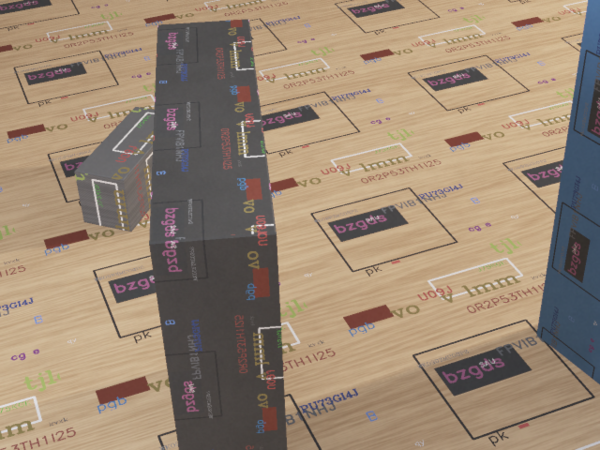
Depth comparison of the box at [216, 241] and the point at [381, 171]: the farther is the point at [381, 171].
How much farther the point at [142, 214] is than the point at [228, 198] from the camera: 0.442 metres.
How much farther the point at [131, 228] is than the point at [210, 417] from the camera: 0.387 metres.
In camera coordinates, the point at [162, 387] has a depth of 0.728 metres.
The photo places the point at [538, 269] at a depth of 0.823 metres.
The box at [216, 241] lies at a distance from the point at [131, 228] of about 0.462 metres.
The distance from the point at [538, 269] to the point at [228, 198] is 0.440 metres.
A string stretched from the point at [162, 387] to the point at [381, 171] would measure 0.322 metres.
